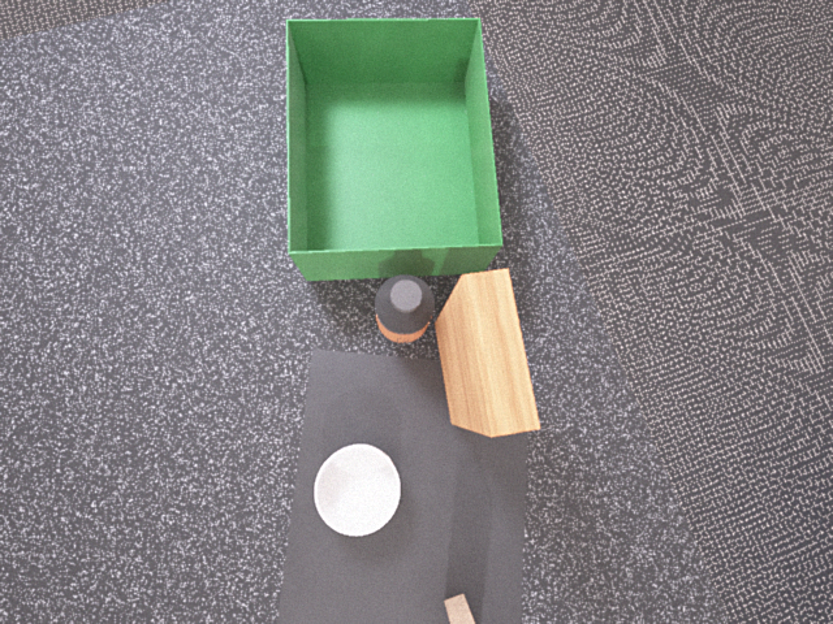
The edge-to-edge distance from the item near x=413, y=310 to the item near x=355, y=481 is 122 mm.
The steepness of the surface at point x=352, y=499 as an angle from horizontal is 0 deg.
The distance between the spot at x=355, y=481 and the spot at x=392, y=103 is 490 mm.
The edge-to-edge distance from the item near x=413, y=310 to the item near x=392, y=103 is 23 mm.
